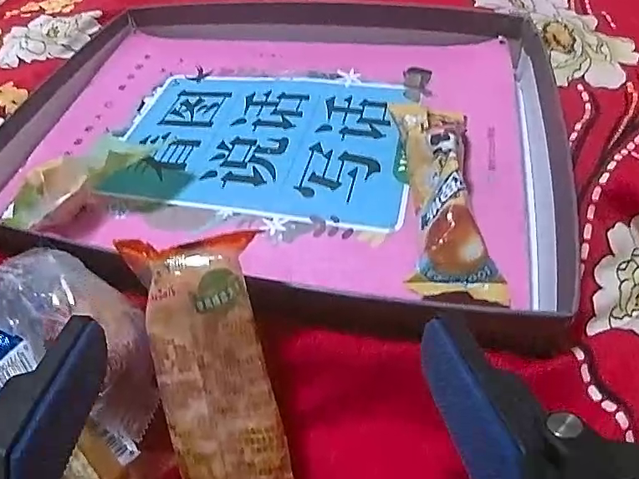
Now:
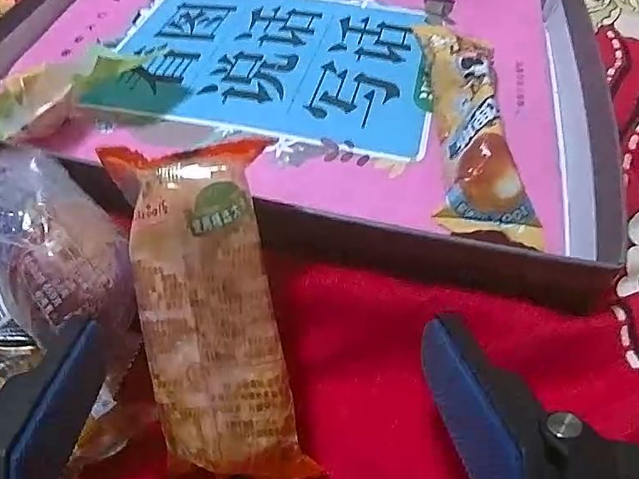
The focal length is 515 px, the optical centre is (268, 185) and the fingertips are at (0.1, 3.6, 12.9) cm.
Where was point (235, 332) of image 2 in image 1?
[235, 390]
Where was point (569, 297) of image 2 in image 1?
[530, 343]
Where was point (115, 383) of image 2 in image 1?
[138, 434]
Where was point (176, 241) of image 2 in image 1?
[183, 317]
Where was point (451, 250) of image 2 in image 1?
[420, 311]
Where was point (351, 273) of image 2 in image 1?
[335, 335]
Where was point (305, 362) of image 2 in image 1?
[297, 414]
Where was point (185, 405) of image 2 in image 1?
[197, 451]
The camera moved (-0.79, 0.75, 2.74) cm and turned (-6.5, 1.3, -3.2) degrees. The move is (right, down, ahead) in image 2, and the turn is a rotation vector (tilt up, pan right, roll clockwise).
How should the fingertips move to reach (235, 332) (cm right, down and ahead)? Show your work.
In image 1: (235, 390)
Lens distortion: small
Corrected for the turn = (235, 390) rotated by (6.5, -1.3, 3.2) degrees = (215, 323)
Parallax in x = 215 - 235 = -20 px
Pixels from centre = 215 - 268 = -53 px
Depth = (focal length · move right - pixels from centre · move ahead) / parallax = (515 · (-0.79) - (-53) · 2.74) / (-20) = (-406.85 - (-145.22)) / (-20) = -261.63 / (-20) = 13.1 cm
Right of the camera ≈ -0.9 cm
Down from the camera ≈ 3.9 cm
Offset = (right, down, depth) - fingertips = (-0.9, 3.9, 13.1) - (0.1, 3.6, 12.9) = (-1.0, 0.3, 0.2) cm
Would the fingertips close on that exact spot? yes
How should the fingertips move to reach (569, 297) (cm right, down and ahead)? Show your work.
In image 1: (530, 343)
Lens distortion: too large to triangulate
Depth by eye ≈ 13.3 cm
Right of the camera ≈ 9.1 cm
Down from the camera ≈ 3.4 cm
Offset = (right, down, depth) - fingertips = (9.1, 3.4, 13.3) - (0.1, 3.6, 12.9) = (9.0, -0.2, 0.4) cm
Would the fingertips close on that exact spot? no
